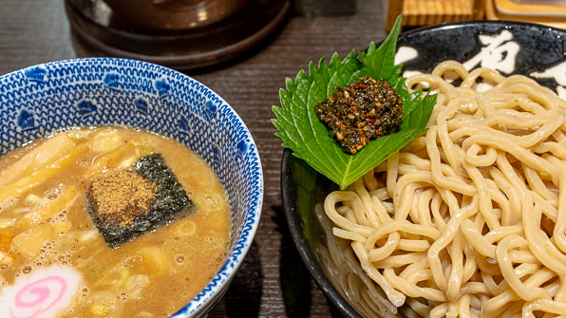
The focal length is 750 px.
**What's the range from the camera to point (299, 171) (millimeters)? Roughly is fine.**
327

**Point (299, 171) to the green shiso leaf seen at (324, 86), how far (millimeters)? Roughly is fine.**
57

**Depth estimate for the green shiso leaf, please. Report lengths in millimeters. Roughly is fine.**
362

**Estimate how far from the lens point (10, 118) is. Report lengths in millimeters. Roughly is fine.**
339

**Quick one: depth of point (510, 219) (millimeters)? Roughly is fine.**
328

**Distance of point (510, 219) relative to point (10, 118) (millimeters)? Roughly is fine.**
228

